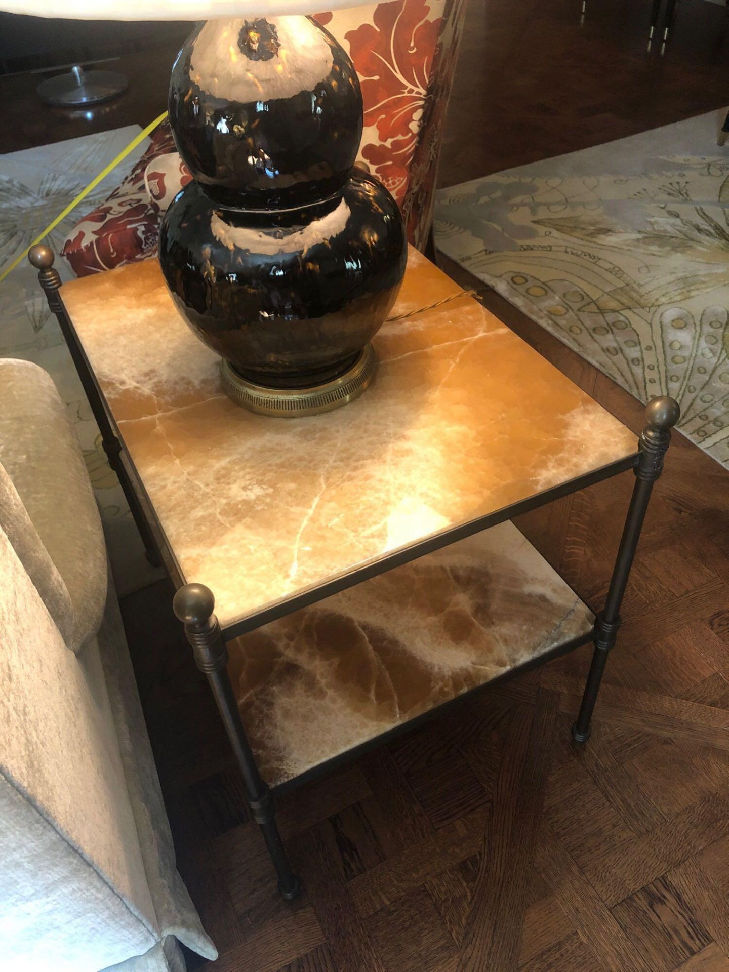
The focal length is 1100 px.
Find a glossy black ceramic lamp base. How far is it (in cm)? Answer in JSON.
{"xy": [279, 215], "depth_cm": 108.0}
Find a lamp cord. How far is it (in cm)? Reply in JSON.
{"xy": [437, 304], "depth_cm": 136.3}
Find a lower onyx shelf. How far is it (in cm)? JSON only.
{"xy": [398, 648], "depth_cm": 135.0}
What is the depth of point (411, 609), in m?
1.399
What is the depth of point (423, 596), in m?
1.415
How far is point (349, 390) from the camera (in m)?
1.229
